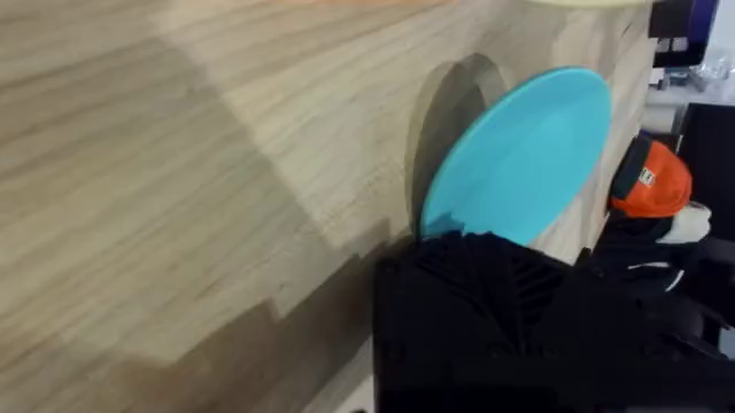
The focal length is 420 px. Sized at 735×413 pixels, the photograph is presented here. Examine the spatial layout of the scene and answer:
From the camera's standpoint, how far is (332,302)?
0.151 metres

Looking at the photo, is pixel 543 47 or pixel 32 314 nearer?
pixel 32 314

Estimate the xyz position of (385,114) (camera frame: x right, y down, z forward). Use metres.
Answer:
(0.008, -0.035, 0.150)

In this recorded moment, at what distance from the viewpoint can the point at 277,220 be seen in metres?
0.120

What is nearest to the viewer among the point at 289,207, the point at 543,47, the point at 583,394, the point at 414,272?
the point at 583,394

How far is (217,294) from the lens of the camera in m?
0.110

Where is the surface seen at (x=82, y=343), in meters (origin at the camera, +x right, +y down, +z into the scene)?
(-0.058, 0.027, 0.085)

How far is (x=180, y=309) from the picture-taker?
0.334 ft

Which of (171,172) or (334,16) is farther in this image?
(334,16)

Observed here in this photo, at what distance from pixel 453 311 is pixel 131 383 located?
0.095 m

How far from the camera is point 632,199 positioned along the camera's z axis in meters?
0.652

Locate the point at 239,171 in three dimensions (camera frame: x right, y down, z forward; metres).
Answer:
(-0.032, -0.010, 0.106)

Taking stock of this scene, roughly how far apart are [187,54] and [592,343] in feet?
0.451

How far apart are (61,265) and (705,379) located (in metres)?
0.146

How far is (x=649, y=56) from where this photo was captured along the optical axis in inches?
27.24

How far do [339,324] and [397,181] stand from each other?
6.0 cm

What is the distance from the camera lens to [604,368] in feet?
0.350

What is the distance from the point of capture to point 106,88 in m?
0.078

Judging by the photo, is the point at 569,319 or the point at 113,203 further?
the point at 569,319

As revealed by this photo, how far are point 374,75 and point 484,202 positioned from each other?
84 mm

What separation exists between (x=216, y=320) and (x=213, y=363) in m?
0.012

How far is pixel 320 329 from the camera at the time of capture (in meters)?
0.149

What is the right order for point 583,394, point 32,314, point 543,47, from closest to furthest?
point 32,314 → point 583,394 → point 543,47
